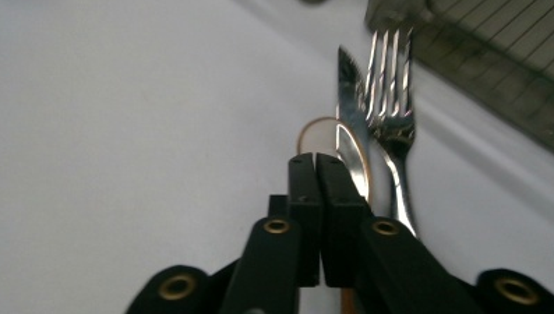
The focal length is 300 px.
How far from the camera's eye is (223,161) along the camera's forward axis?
0.483ft

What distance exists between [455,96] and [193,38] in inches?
6.07

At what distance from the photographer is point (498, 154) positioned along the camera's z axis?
0.14m

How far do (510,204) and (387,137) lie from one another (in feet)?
0.19

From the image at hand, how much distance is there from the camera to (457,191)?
0.13 meters

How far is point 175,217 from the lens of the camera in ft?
0.45

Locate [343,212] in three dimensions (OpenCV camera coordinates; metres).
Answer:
(0.016, 0.014, 0.073)

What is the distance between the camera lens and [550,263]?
0.12m

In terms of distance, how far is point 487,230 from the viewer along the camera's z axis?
0.403ft

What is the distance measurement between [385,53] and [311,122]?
59 mm

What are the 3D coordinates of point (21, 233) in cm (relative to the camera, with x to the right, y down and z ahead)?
(-11.6, 3.5, 14.0)

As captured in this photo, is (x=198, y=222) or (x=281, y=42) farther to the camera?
(x=281, y=42)

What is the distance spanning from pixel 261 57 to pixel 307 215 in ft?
0.41

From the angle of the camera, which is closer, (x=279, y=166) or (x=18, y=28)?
(x=279, y=166)

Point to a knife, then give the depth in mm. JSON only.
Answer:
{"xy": [349, 113], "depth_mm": 152}

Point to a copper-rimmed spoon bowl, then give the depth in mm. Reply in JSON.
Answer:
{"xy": [321, 133], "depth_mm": 150}

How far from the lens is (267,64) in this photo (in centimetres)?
17.3

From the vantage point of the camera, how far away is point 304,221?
0.246ft

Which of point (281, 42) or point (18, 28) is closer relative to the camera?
point (281, 42)

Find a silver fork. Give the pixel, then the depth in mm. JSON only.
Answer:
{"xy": [391, 119], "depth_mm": 149}
